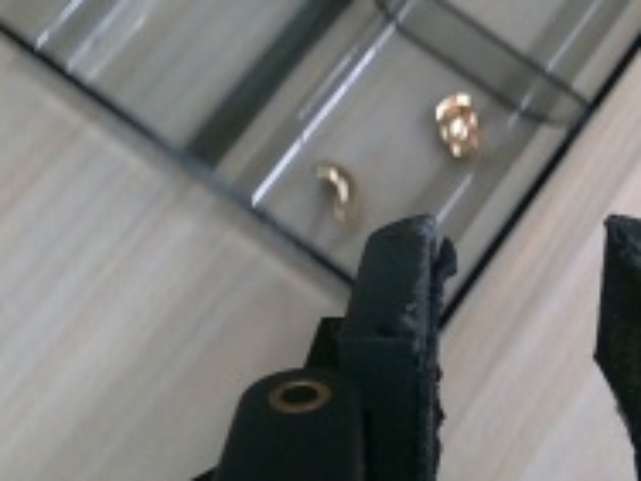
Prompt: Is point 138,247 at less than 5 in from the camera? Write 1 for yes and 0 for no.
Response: 0

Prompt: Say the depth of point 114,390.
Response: 174 mm.

